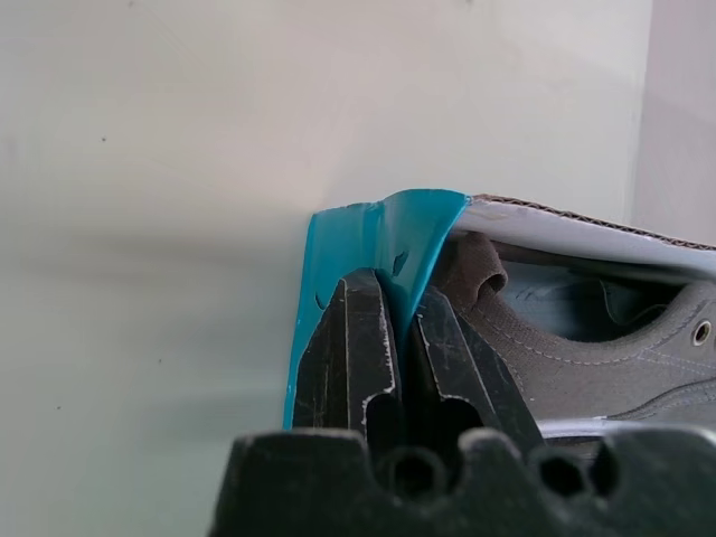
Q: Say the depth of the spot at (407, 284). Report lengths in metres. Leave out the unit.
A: 0.08
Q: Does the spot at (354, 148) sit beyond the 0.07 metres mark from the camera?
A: yes
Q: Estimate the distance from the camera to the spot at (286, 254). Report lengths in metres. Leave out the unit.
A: 0.16
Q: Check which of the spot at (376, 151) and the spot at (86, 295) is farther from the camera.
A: spot at (376, 151)
